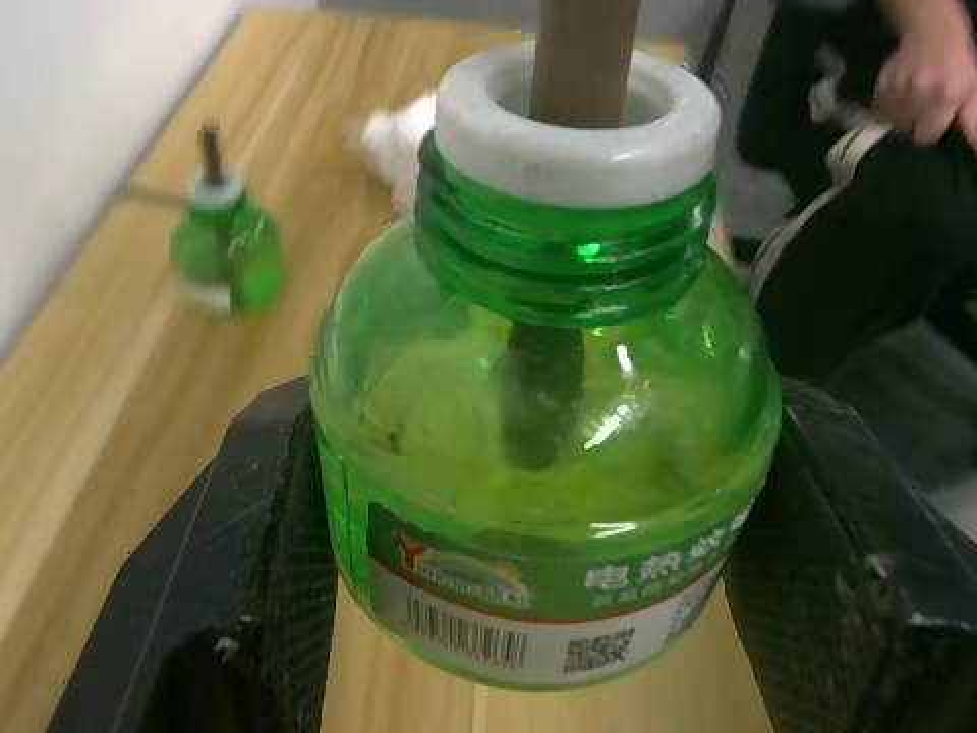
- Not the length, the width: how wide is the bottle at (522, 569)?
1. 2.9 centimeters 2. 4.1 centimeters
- 2
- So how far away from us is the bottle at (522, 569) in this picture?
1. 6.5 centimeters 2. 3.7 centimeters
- 1
